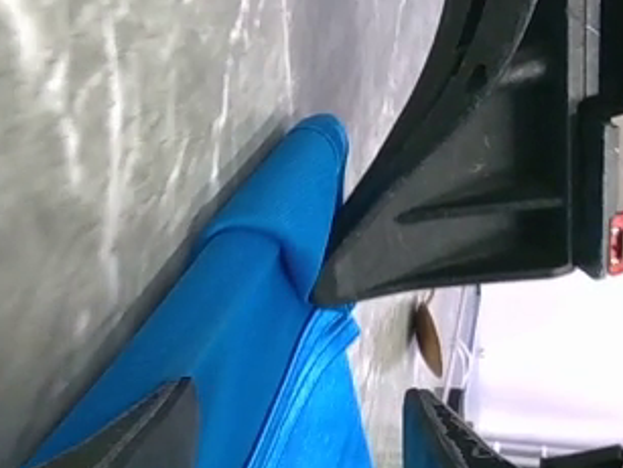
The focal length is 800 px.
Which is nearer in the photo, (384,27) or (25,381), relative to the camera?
(25,381)

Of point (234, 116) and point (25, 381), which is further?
point (234, 116)

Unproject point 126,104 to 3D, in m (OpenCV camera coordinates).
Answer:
(-0.034, -0.024, 0.151)

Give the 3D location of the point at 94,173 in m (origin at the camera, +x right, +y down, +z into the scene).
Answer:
(-0.038, -0.010, 0.140)

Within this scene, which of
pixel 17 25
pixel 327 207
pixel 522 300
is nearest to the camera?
pixel 17 25

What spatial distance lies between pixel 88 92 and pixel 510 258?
5.74 inches

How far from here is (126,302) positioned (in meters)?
0.151

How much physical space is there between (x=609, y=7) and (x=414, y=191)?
0.070 meters

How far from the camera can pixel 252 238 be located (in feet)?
0.611

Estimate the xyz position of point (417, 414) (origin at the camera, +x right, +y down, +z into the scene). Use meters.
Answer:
(0.017, 0.029, 0.127)

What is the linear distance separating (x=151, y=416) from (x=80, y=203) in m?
0.039

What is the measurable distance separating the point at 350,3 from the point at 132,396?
20.8 cm

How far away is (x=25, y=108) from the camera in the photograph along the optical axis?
0.401ft

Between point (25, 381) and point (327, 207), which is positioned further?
point (327, 207)

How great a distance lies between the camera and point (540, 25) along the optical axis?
0.701 ft

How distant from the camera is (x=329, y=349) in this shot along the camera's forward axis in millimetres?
255

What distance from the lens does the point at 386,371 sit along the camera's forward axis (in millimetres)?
388

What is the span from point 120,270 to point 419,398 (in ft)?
0.196

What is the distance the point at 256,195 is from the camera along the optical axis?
19.6 centimetres

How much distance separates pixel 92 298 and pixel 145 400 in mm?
21

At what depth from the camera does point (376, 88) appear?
0.351 metres

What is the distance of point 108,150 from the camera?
0.145m

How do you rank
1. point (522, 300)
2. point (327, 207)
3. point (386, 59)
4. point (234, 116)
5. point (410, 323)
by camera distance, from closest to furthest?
point (234, 116), point (327, 207), point (386, 59), point (410, 323), point (522, 300)
